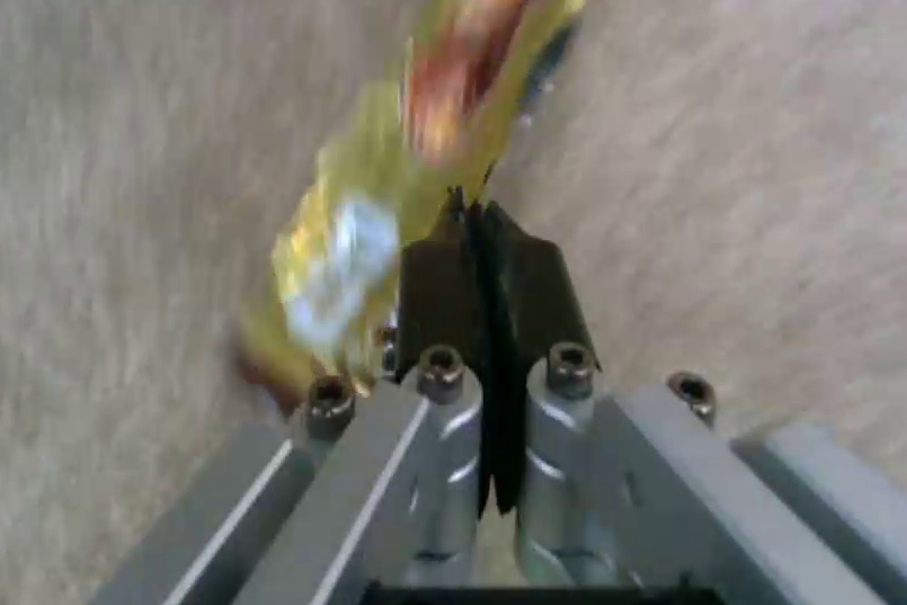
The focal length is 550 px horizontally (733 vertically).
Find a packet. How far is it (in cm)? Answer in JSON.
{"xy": [426, 136], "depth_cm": 15.8}
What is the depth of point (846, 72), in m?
0.188
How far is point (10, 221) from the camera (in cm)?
15.2
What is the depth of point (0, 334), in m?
0.144
